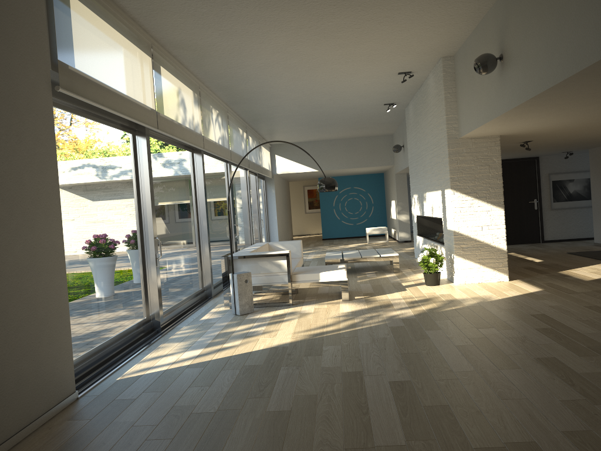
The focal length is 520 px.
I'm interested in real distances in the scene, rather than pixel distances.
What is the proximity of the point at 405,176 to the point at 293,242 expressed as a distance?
23.4 feet

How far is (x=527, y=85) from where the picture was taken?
4.41 meters

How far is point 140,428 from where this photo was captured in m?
2.92

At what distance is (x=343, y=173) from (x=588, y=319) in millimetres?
12425

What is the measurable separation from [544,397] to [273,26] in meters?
4.17

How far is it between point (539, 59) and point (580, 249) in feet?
23.4

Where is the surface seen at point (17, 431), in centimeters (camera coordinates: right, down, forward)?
(-155, 117, 285)

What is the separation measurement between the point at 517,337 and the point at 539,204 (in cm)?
847

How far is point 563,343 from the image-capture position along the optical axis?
396 centimetres

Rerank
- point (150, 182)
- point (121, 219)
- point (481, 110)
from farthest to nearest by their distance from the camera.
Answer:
point (481, 110), point (150, 182), point (121, 219)

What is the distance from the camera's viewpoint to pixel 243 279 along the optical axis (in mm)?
5963

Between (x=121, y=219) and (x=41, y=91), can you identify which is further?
(x=121, y=219)

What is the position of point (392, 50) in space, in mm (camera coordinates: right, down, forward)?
(1154, -2097, 6499)

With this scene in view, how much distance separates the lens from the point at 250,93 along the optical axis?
8.29 meters

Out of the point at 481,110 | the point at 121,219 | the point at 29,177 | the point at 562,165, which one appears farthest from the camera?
the point at 562,165

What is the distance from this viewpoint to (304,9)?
4.95 meters

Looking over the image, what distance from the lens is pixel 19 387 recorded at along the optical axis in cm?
289

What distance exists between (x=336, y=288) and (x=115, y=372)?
387 cm

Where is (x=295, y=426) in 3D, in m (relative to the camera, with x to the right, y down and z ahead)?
(-0.03, 1.12, 2.81)

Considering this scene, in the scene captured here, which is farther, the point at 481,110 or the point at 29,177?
the point at 481,110

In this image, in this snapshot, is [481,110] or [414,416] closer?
[414,416]

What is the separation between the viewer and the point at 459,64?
6.64m

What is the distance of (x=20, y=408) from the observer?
290 cm
